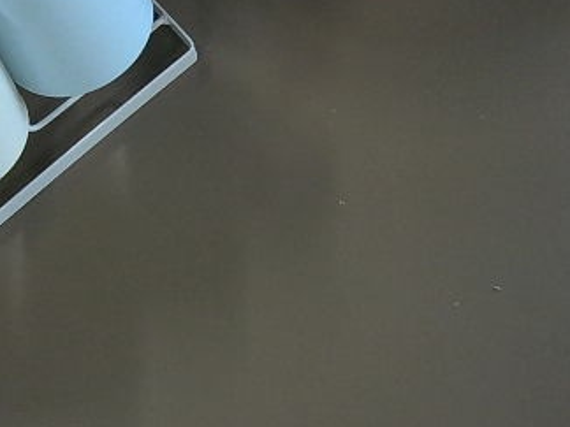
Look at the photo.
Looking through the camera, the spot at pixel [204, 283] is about 0.446 m away.
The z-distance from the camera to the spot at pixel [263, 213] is 0.454 m.
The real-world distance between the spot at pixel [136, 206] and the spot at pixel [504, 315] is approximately 0.209 m.
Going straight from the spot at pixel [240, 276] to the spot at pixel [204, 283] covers 0.020 m.
